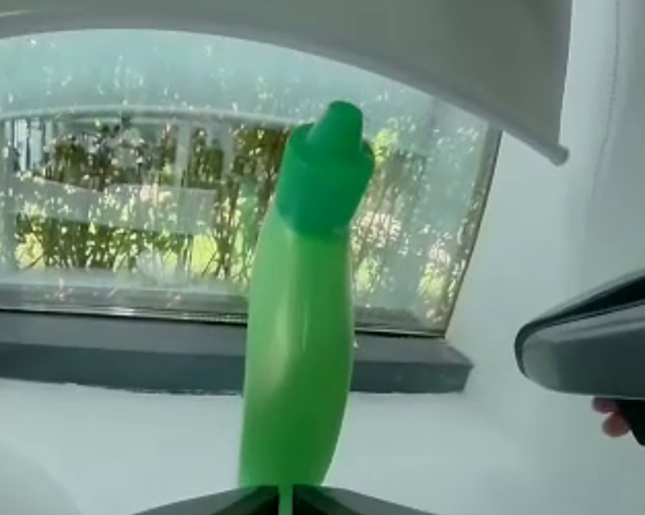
distance the spot at (151, 120) to the white ledge at (499, 454): 23 inches.
the white ledge at (499, 454) depth value: 11 inches.
depth at the spot at (489, 404): 14 inches.
the spot at (137, 454) vs the spot at (235, 209) nearer: The spot at (137, 454).
